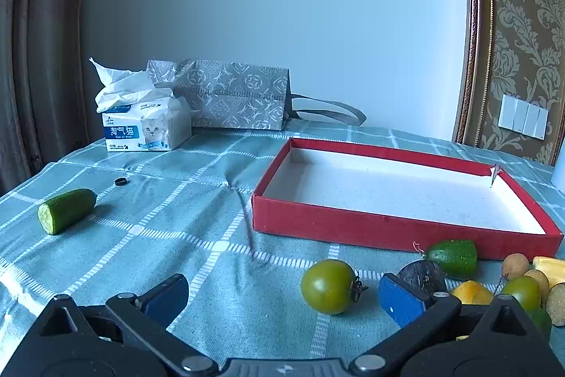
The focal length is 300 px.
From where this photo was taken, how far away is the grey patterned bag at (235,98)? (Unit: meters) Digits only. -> 0.52
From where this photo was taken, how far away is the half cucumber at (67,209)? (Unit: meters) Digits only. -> 0.24
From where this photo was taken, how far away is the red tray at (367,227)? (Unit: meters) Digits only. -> 0.23
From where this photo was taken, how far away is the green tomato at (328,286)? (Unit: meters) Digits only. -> 0.17
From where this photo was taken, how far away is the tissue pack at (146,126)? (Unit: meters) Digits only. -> 0.41
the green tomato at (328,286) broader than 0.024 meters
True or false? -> true
